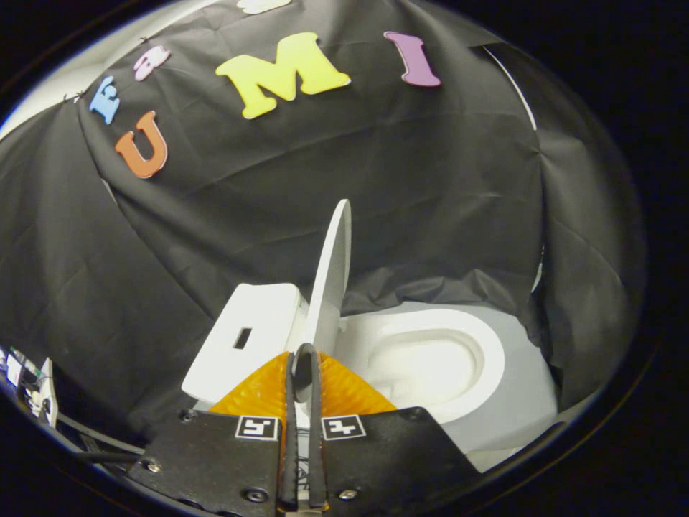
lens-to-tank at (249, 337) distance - 45.6 cm
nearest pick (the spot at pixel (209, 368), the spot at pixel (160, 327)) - The spot at pixel (209, 368)
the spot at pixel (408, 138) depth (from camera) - 73.5 cm
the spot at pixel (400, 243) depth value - 106.0 cm
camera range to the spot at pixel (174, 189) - 88.3 cm
